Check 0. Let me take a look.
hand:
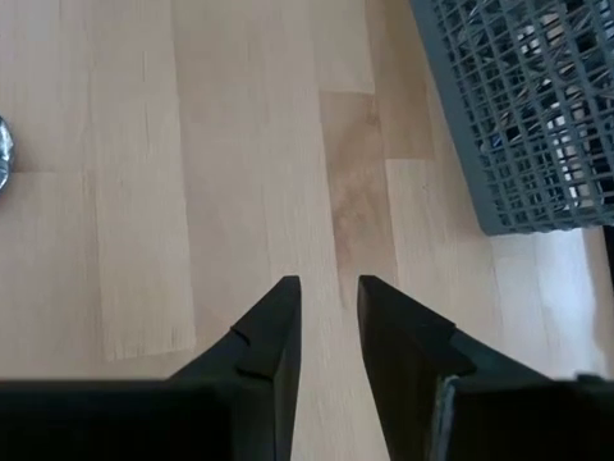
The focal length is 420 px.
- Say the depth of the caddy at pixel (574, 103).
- 10 inches
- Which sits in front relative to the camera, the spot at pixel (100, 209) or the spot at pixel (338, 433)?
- the spot at pixel (100, 209)
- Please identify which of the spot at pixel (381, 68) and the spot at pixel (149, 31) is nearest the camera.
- the spot at pixel (149, 31)
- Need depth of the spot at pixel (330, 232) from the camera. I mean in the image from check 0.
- 11 inches
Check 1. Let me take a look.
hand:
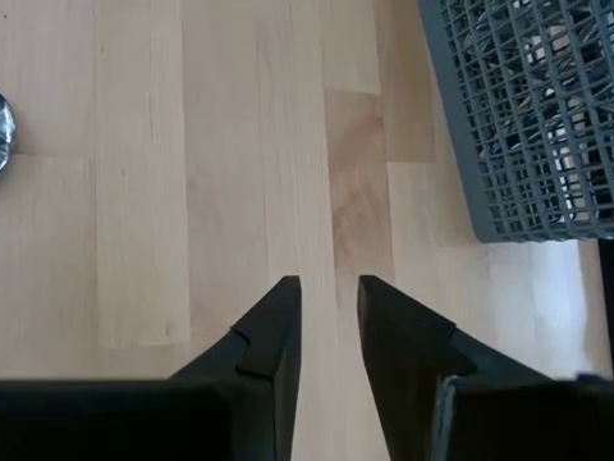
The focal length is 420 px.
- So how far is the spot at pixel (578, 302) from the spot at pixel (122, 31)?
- 16 inches
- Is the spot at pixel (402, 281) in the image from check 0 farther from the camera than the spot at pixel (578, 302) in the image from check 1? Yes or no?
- no
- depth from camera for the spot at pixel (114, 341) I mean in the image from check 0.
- 8 inches
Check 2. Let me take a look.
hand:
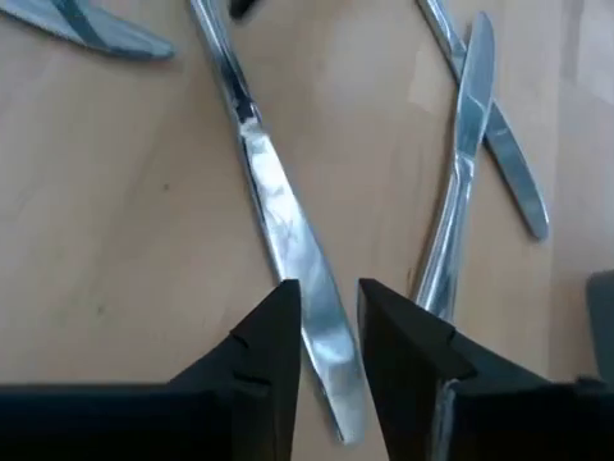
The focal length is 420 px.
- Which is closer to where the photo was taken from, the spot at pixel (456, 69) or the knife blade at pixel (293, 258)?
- the knife blade at pixel (293, 258)
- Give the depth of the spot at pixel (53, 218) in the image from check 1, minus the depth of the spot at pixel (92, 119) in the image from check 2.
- 2 inches
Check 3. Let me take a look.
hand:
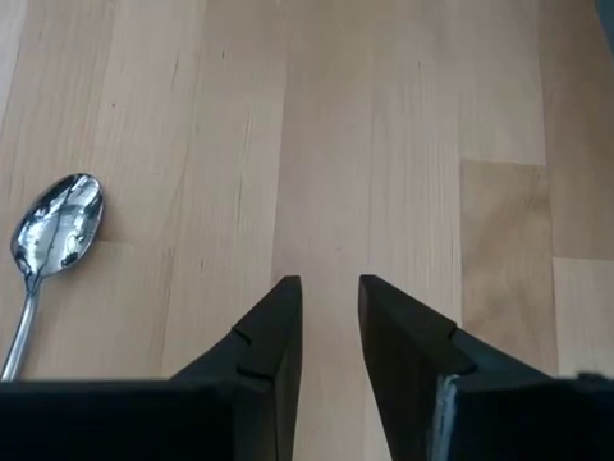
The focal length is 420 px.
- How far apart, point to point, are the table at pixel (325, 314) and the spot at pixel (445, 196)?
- 3 inches
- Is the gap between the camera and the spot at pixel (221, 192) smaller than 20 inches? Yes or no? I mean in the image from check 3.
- yes
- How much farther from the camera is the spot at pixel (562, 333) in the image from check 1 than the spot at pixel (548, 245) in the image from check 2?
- 6 inches
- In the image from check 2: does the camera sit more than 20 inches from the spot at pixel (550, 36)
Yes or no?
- no
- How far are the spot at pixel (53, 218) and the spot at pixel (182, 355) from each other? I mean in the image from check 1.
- 4 inches
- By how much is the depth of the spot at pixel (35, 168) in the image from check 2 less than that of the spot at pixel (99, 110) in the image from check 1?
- 3 inches
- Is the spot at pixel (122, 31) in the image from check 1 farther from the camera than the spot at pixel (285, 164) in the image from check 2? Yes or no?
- yes
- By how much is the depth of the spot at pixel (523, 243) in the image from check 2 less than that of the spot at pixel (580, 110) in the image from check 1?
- 2 inches
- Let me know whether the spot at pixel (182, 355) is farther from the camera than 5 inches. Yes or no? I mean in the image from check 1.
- yes
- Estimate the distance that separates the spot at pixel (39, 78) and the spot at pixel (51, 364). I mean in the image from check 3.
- 6 inches
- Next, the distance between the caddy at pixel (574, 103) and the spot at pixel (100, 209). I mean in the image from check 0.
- 11 inches
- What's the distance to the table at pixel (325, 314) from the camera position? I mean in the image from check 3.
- 8 inches
